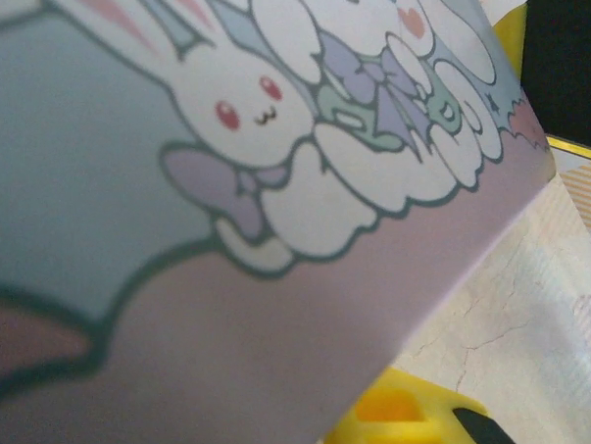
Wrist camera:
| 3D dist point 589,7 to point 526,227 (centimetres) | 24.9 |
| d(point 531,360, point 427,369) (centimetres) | 11.6 |
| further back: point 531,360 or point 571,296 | point 571,296 |
